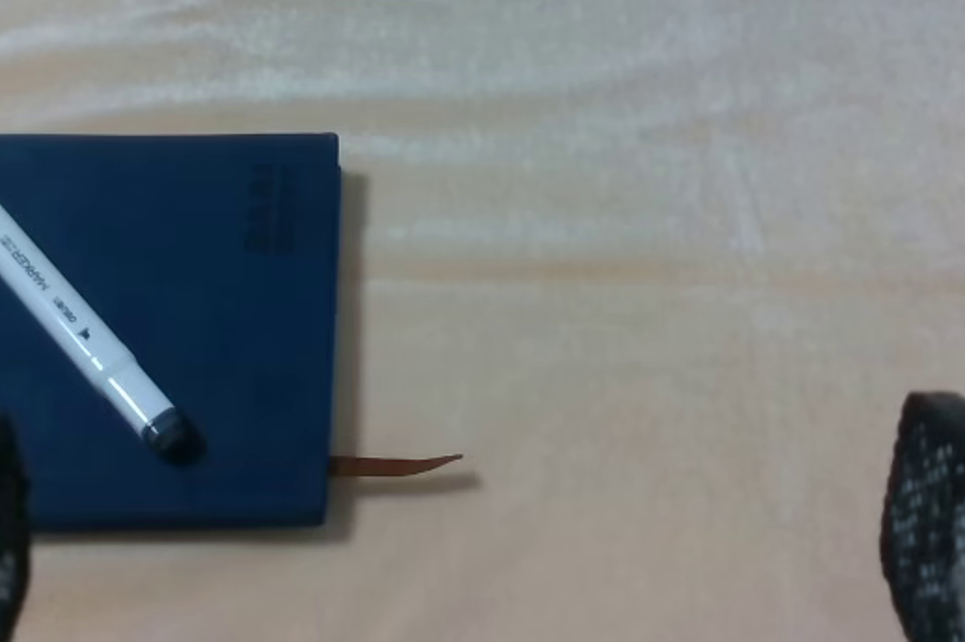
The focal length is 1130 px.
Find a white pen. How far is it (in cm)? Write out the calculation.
Pixel: (32, 278)
Edge pixels: (37, 320), (72, 289)
Size in the image = √((72 - 37)² + (320 - 289)²) = 47 px
Actual size ≈ 1.5 cm
Depth = focal length · actual size / size in the image = 1130 · 1.5 / 47 = 36.1 cm
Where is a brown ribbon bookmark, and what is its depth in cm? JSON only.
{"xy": [343, 466], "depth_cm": 37.2}
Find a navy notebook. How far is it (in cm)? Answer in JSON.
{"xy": [198, 240], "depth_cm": 41.6}
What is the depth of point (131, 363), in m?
0.37
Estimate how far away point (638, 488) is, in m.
0.38
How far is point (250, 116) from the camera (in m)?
0.48
